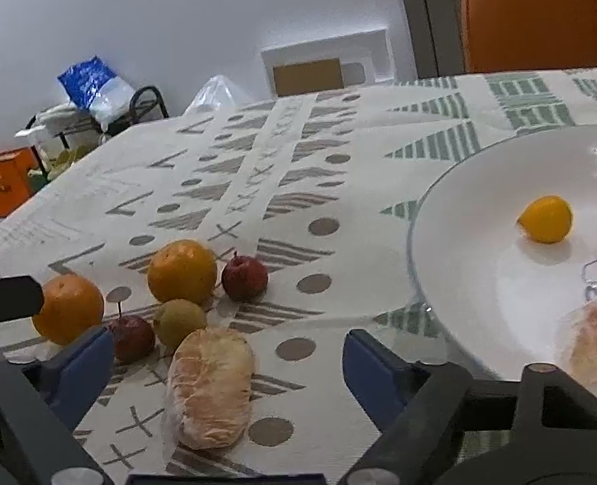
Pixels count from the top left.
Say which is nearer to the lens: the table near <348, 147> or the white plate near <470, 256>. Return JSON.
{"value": "white plate"}
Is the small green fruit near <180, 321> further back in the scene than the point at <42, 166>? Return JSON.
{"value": false}
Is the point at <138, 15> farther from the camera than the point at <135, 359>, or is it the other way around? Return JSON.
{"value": "point at <138, 15>"}
